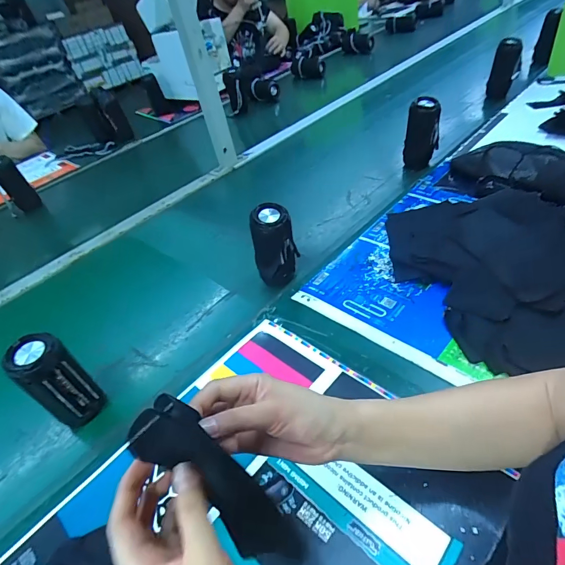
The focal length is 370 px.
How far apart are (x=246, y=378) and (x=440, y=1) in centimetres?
228.4

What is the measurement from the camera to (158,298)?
690 mm

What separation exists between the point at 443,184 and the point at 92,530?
80.8 centimetres

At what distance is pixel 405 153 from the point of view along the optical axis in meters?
0.855

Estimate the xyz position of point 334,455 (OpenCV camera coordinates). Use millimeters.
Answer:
(45, 149, 320)

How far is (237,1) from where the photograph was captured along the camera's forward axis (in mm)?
1434

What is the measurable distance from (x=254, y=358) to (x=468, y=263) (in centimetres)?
34.1

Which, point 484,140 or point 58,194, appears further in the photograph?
point 58,194

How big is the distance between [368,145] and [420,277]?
513 mm

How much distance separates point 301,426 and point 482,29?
1881mm

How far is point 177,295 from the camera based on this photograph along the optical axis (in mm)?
682

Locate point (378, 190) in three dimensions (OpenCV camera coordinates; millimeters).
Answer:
(211, -201, 813)

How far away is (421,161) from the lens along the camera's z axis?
0.872 meters

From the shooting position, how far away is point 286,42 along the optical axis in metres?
1.724

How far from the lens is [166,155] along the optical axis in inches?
53.93

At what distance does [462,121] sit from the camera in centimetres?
97.2

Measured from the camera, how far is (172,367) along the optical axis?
57.6 centimetres

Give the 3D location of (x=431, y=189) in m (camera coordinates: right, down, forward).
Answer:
(0.310, -0.192, 0.770)

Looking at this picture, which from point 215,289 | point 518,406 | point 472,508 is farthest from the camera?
point 215,289

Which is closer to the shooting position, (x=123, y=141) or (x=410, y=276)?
(x=410, y=276)

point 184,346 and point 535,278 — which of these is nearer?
point 535,278

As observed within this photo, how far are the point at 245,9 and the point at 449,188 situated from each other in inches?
47.81

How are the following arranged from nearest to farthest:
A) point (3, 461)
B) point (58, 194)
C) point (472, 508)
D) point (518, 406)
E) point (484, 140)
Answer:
point (518, 406)
point (472, 508)
point (3, 461)
point (484, 140)
point (58, 194)
